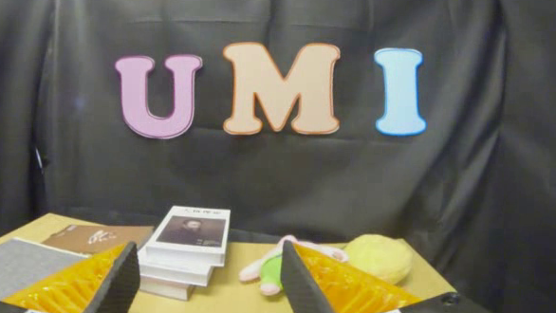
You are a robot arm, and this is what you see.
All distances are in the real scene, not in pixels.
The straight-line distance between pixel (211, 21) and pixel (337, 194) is 0.755 metres.
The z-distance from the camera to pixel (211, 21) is 0.888 metres.
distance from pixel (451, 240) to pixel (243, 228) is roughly 0.790 metres
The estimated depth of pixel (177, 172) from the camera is 0.981 metres.
